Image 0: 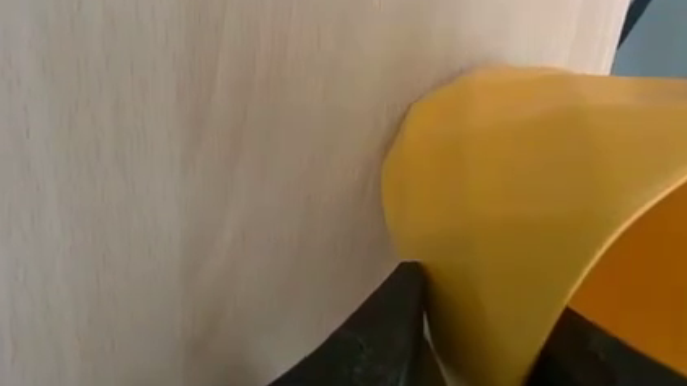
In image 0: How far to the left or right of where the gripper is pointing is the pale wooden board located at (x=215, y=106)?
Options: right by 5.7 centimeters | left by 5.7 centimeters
left by 5.7 centimeters
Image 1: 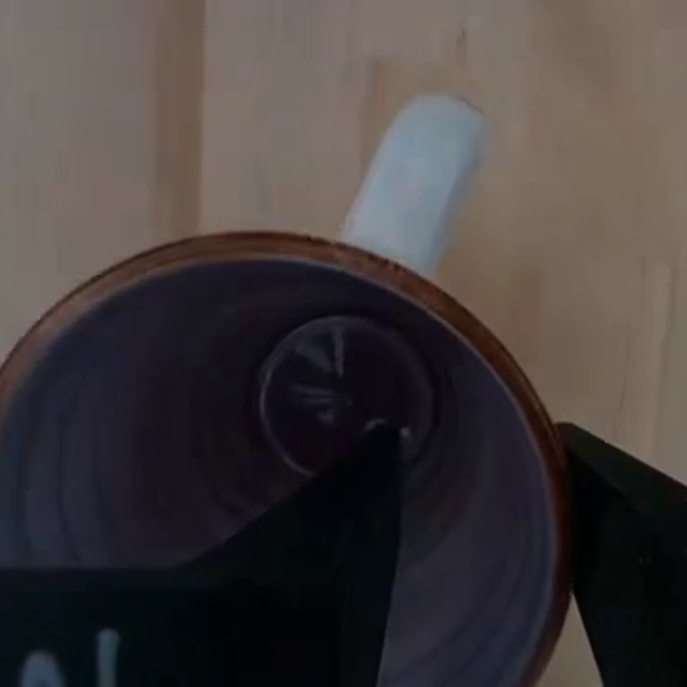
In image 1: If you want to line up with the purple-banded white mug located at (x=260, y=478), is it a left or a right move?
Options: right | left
left
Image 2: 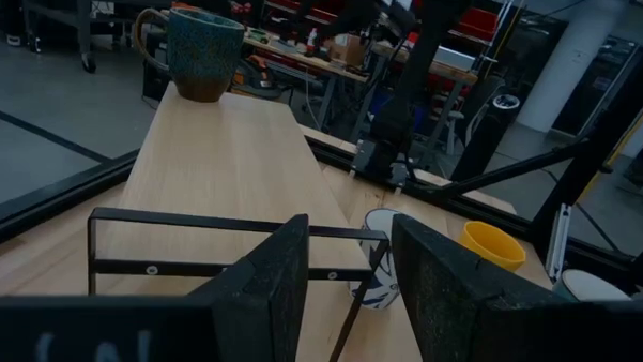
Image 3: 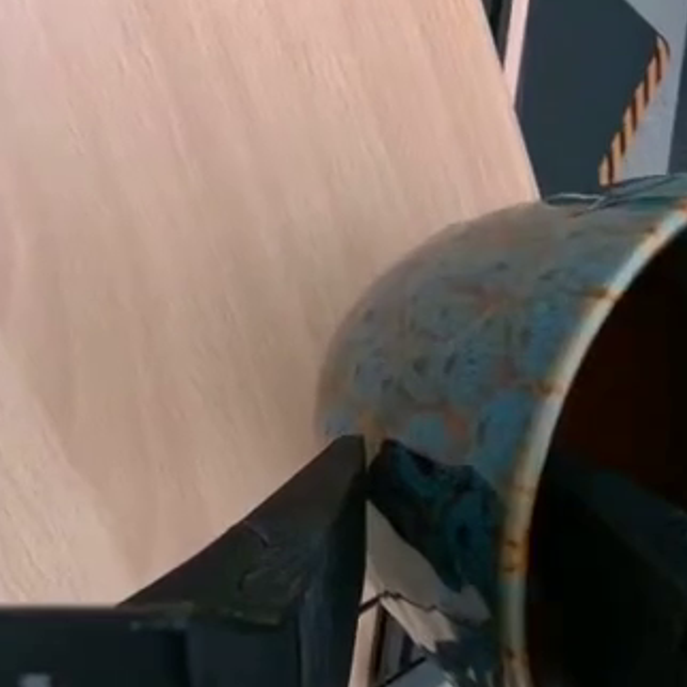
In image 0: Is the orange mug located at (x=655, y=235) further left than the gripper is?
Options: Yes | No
No
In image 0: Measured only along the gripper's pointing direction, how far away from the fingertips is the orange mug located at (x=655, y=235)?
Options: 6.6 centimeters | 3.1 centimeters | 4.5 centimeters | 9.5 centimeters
3.1 centimeters
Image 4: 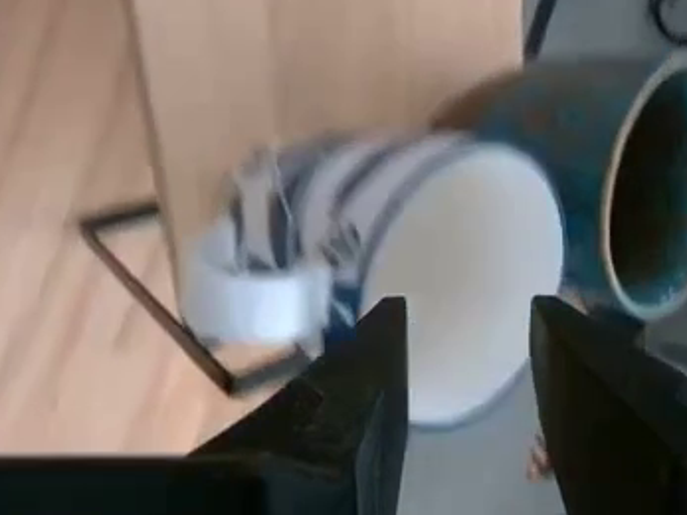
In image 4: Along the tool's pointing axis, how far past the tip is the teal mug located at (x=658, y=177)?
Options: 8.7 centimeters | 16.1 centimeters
16.1 centimeters
